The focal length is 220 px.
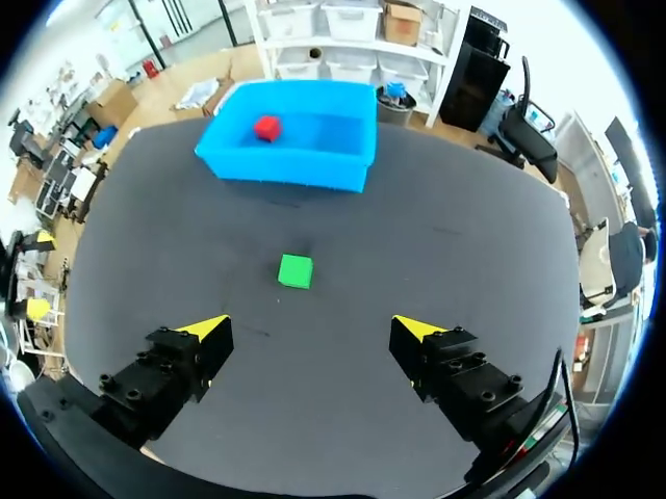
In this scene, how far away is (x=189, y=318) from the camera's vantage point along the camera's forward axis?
0.771ft

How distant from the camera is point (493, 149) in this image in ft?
3.578

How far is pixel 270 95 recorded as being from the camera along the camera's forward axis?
0.983 ft

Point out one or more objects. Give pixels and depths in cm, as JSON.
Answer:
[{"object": "green cube", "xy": [295, 272], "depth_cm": 21.7}, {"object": "box", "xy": [286, 166], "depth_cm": 25.1}]

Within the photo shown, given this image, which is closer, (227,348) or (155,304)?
(227,348)

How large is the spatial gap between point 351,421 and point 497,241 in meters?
0.305

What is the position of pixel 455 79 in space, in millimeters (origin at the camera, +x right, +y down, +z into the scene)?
(885, -1080, 937)

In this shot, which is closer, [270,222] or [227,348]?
[227,348]

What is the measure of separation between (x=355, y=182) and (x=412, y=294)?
0.488 feet

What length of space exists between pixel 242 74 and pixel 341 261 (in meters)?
2.084

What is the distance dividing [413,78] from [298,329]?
142.3 centimetres

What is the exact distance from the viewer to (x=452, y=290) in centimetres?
22.7

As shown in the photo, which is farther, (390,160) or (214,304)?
(390,160)

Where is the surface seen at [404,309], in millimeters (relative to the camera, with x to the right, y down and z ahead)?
(93, 74, 226)

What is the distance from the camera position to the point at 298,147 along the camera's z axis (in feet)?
1.004

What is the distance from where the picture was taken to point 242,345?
8.78 inches

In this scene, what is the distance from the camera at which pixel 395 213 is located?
26.4cm

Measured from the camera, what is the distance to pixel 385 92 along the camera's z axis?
1022 mm
